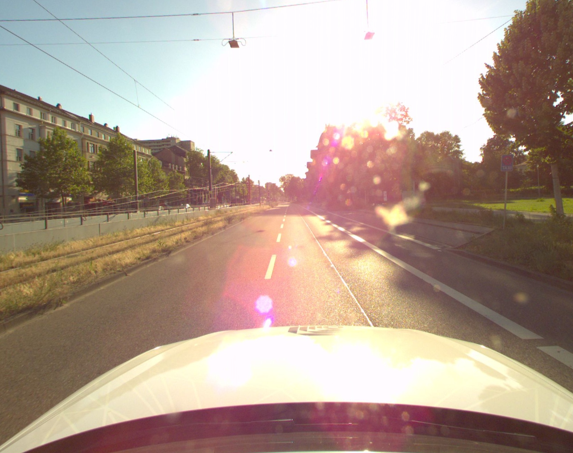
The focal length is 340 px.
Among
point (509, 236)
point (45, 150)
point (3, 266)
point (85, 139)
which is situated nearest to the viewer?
point (3, 266)

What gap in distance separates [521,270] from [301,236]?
27.0 feet

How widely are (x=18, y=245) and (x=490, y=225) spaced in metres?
17.0

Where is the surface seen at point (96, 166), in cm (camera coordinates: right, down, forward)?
(-3345, -1076, 6240)

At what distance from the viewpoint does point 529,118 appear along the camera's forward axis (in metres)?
9.62

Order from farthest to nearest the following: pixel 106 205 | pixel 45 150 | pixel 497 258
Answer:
pixel 106 205, pixel 45 150, pixel 497 258

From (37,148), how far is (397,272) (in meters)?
61.9

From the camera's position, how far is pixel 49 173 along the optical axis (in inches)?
1766

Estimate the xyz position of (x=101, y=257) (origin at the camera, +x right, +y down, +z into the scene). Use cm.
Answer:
(-486, 78, 951)

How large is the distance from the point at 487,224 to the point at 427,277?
9.65 m

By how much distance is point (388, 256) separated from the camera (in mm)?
8702

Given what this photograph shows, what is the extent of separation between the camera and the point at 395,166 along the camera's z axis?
78.5 feet

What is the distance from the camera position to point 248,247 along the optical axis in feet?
37.1

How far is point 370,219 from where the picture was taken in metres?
22.6

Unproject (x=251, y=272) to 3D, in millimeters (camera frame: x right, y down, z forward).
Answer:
(-704, 964, 7529)

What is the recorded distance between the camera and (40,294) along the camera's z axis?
522 cm

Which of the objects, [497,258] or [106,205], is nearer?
[497,258]

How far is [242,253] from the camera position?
9913mm

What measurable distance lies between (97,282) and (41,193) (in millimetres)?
58148

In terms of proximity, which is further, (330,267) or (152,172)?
(152,172)

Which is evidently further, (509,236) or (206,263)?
(509,236)

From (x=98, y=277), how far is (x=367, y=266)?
5.45m

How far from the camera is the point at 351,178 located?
52050 mm
